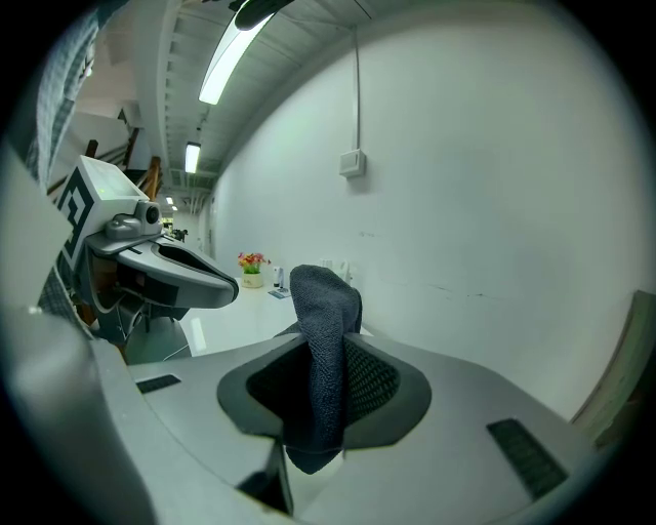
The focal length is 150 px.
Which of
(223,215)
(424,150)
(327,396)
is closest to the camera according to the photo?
(327,396)

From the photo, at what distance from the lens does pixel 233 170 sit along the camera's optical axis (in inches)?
70.69

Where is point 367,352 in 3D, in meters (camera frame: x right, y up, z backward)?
(0.020, -0.048, -0.072)

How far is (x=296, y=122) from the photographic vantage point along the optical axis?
787 millimetres

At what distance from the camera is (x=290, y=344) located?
0.261 feet

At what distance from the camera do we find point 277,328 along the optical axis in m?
0.463

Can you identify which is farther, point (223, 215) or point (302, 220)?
point (223, 215)

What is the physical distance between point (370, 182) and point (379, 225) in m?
0.163

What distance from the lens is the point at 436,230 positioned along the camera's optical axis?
1.249ft

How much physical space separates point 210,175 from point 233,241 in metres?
2.740

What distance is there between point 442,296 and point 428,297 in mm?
39

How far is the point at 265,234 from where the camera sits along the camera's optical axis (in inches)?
42.02

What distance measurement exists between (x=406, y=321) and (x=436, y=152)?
53.3 centimetres

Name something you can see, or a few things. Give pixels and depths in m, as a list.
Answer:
- cloth (324, 337): 0.091 m

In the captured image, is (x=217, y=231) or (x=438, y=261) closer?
(x=438, y=261)

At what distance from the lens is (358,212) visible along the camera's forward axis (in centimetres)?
55.2

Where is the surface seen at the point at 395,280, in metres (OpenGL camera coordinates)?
(0.216, -0.065, -0.475)

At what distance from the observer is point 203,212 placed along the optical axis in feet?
12.329
